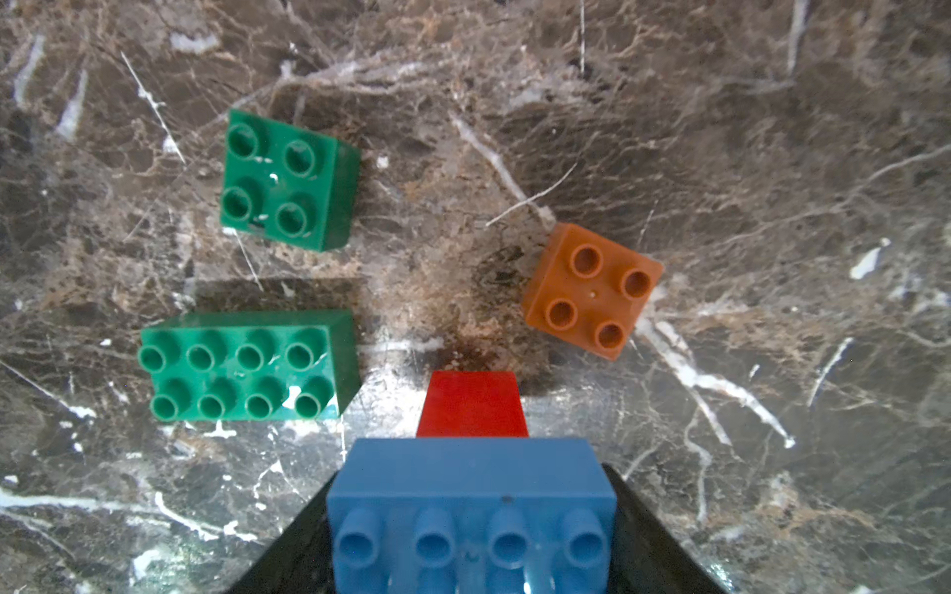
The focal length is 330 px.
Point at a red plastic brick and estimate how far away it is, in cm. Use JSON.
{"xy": [472, 406], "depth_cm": 11.0}
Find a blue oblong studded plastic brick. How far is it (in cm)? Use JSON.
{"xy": [471, 483], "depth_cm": 7.6}
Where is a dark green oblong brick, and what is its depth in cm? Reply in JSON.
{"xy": [246, 368], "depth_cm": 10.7}
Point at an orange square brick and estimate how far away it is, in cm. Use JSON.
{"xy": [592, 291], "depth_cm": 10.2}
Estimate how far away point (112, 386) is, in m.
0.136
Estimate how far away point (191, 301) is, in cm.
12.8
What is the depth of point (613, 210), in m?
0.116
